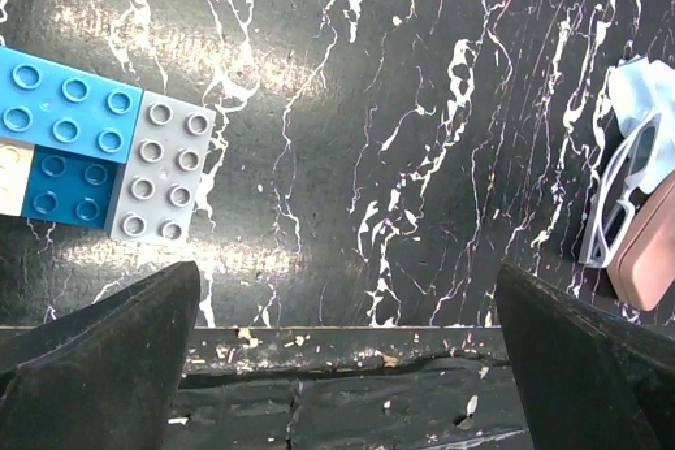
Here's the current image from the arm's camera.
For the fingers to line up with the pink case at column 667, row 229, the hand should shift 297 mm right.
Relative to the end effector, the light-blue cloth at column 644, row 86 falls on the right.
